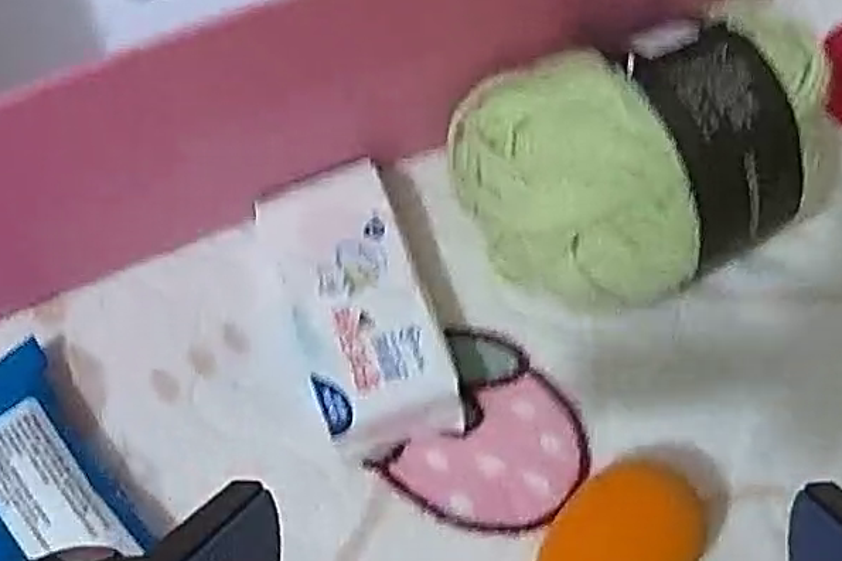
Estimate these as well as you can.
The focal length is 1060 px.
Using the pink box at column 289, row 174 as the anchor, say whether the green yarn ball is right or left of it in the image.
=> right
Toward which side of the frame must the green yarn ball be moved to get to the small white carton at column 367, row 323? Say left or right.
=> left
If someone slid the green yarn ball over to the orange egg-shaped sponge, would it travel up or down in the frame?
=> down
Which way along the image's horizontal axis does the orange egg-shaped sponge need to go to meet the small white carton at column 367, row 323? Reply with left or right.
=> left
